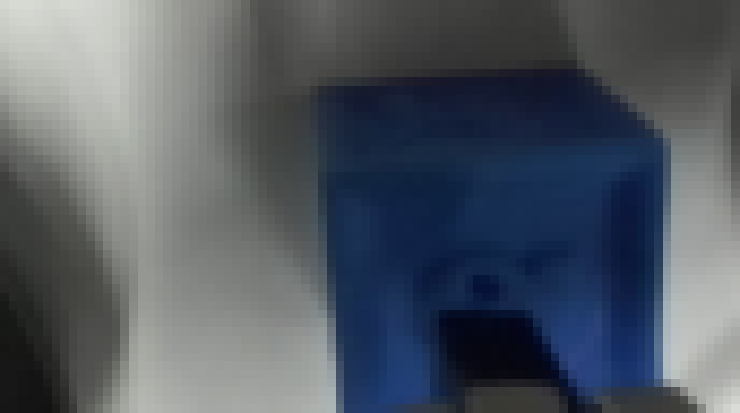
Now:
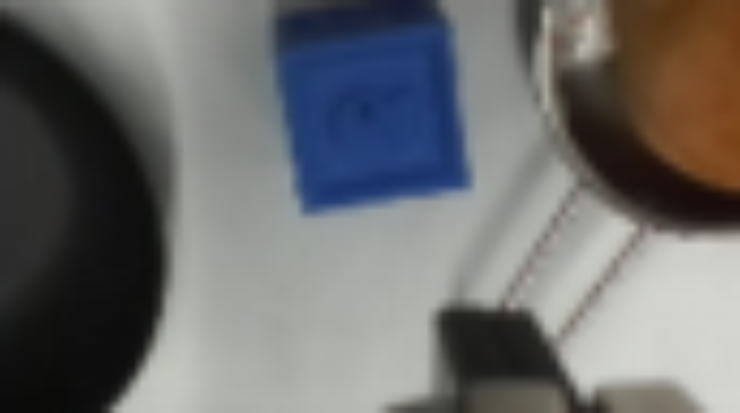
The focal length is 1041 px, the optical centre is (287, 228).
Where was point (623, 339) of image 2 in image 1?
out of view
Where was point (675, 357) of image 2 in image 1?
out of view
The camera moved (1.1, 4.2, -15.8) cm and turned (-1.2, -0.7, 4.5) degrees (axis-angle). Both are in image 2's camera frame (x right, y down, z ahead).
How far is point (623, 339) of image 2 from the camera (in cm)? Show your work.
Same point in image 1: out of view, so can't triangulate
Depth by eye: about 42.0 cm
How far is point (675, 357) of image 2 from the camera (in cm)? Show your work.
Same point in image 1: out of view, so can't triangulate
Depth by eye: about 42.4 cm
